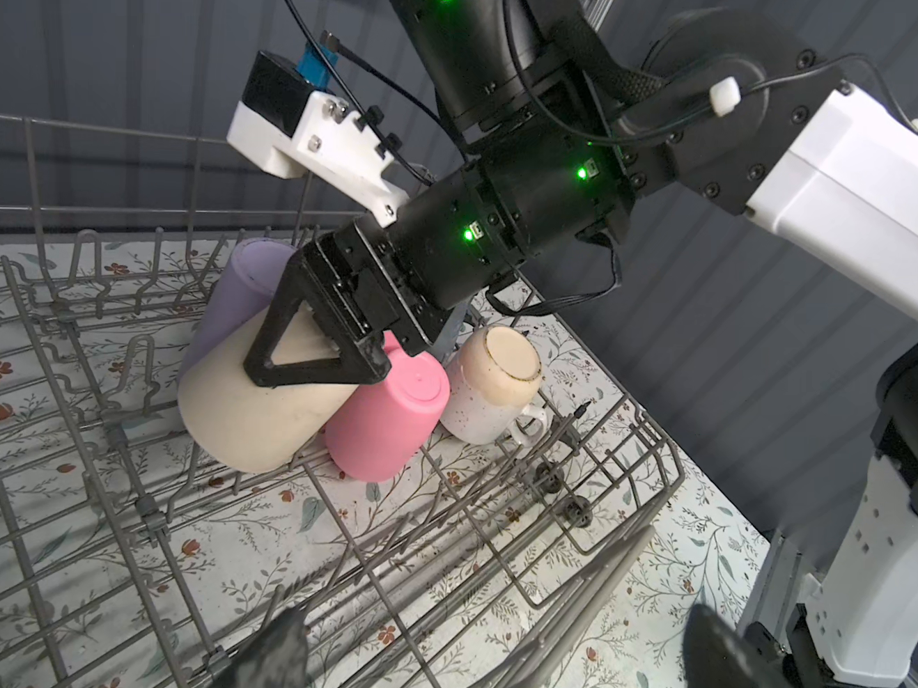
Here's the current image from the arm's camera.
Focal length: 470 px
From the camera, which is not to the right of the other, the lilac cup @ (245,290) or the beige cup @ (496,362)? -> The lilac cup
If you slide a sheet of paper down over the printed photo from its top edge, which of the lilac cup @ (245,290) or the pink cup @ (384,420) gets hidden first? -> The lilac cup
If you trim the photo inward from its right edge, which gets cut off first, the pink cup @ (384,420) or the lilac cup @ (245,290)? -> The pink cup
